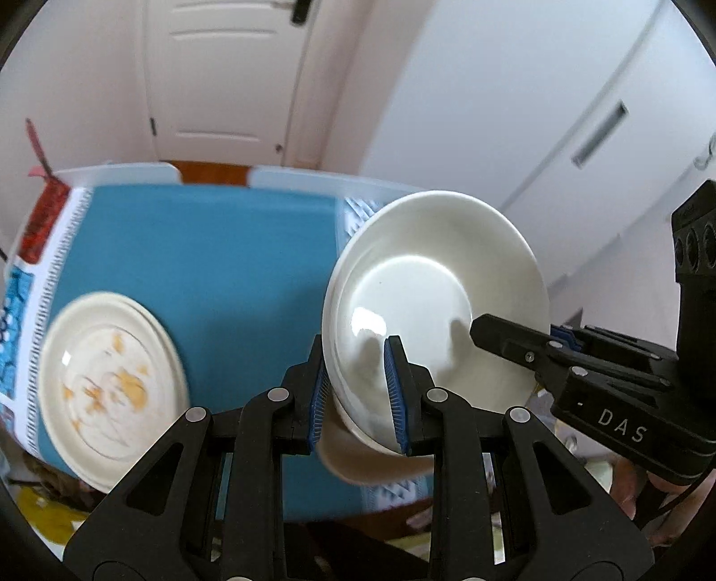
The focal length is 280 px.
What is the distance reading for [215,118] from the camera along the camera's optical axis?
0.98 meters

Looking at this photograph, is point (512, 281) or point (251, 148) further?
point (251, 148)

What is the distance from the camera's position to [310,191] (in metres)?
0.39

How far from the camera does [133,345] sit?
0.21 m

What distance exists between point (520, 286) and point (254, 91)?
1.23 meters

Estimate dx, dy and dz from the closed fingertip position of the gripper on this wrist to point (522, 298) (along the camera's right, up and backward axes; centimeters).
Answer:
(10.2, 2.3, -1.6)

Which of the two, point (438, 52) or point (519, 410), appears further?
point (438, 52)

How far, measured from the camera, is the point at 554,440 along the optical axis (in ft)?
0.17

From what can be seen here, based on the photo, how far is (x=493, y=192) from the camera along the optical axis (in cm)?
50.7

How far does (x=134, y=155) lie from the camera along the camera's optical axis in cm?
100.6

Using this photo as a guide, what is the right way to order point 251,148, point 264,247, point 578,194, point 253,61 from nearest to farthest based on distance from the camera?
point 264,247 < point 578,194 < point 253,61 < point 251,148

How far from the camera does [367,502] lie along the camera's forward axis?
220 mm

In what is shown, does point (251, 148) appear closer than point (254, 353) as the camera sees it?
No

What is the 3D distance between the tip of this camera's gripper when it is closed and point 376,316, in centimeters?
2.8

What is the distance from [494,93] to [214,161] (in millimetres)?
1351

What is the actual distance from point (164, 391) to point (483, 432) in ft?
0.88

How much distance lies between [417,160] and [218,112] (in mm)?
1050

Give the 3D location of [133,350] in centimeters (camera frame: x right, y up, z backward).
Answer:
(-22.9, -7.3, -20.7)

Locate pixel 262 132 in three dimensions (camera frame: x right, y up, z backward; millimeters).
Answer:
(-446, 697, -1118)

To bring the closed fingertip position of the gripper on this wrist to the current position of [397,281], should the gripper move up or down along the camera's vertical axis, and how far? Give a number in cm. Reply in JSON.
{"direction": "up", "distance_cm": 3.4}

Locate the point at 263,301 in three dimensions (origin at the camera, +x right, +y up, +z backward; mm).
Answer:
(-103, -25, -296)

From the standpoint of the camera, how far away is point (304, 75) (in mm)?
885

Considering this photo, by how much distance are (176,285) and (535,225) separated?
0.78 m

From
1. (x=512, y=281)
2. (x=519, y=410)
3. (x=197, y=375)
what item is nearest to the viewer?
(x=519, y=410)

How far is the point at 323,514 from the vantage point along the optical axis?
203 millimetres

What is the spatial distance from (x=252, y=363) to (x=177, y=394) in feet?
0.29

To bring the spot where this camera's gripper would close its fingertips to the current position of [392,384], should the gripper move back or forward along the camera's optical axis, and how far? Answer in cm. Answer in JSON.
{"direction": "back", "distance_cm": 3.7}
